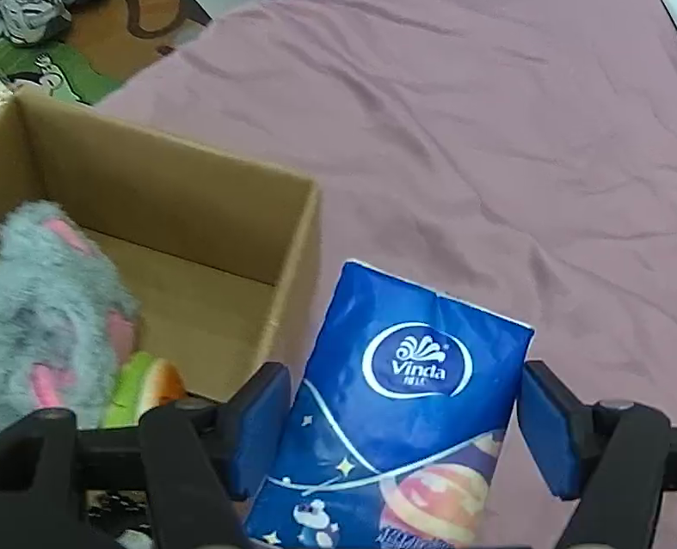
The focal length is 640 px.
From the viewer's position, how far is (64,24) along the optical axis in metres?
1.005

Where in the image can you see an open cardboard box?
(293, 243)

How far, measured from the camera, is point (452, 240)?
0.353m

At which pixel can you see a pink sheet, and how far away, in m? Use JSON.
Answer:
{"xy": [500, 131], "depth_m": 0.408}

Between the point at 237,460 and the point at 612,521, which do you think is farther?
the point at 237,460

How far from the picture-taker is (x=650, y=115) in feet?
1.435

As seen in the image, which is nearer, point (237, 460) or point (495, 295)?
point (237, 460)

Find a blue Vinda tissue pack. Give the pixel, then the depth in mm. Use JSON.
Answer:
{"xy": [405, 415], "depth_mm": 141}

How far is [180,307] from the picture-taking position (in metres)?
0.321

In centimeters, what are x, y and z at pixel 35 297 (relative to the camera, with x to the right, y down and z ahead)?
(-12.4, 1.1, 24.1)

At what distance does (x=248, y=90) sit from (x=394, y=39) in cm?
11.8

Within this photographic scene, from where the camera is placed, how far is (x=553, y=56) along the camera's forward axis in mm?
454

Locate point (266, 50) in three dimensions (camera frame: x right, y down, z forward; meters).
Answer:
(-0.052, -0.152, 0.419)

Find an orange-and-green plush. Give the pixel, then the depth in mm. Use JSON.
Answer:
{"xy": [147, 381], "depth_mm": 262}

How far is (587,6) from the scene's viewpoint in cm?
49.3

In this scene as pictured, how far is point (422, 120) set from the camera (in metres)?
0.404

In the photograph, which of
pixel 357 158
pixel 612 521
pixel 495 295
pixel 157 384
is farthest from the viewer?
pixel 357 158

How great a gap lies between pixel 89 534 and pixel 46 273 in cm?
20.1

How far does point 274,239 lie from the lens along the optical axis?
0.296 metres

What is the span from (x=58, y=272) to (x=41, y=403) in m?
0.055

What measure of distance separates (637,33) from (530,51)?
0.121 metres

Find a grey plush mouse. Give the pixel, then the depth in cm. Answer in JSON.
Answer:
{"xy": [44, 320], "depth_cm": 24.3}
